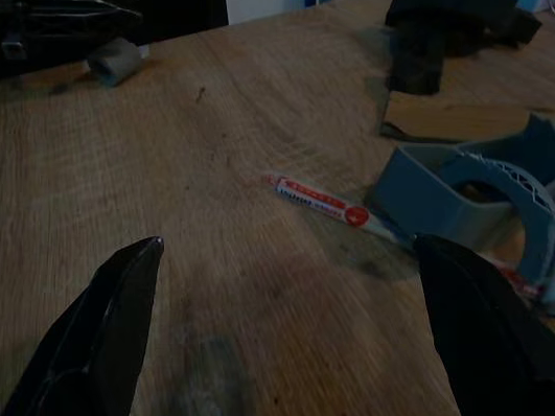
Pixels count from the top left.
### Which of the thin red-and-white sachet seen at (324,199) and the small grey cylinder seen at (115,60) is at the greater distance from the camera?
small grey cylinder

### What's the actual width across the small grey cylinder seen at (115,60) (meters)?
0.039

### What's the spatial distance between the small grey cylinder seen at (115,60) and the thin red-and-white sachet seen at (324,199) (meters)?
0.203

